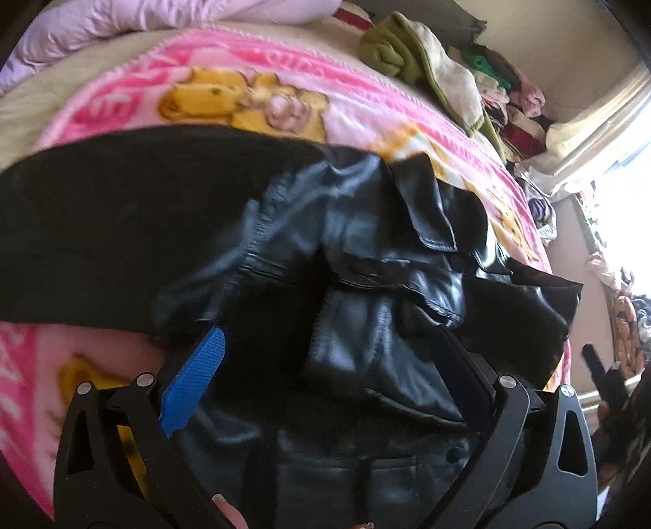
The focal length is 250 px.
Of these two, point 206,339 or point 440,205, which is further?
point 440,205

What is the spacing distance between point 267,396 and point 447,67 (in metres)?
0.996

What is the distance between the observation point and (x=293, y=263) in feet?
0.529

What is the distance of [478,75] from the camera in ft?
3.266

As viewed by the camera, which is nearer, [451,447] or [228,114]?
[451,447]

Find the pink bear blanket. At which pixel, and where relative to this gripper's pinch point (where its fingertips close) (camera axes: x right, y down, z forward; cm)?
(243,94), offset (-9.4, -22.8, 10.4)

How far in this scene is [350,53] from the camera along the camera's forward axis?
0.564 meters

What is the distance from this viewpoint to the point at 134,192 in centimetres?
12.3

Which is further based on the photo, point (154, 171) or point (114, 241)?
point (154, 171)

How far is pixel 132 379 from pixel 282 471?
0.342 feet

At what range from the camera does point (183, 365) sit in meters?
0.074

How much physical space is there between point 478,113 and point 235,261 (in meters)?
0.898

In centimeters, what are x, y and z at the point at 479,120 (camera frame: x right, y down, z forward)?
(52.3, -47.6, 63.7)

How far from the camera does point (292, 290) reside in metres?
0.156

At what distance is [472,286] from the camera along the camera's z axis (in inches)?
8.45

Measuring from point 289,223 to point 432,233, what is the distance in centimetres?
14.9

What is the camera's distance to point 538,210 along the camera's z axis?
1.142m

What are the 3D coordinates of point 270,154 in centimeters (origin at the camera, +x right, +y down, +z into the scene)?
(-4.1, -7.9, 17.2)

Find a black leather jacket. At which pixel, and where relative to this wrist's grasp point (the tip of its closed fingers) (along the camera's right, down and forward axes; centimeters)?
(387, 252), offset (5.3, -4.1, 8.0)

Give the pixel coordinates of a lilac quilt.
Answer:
[101, 24]
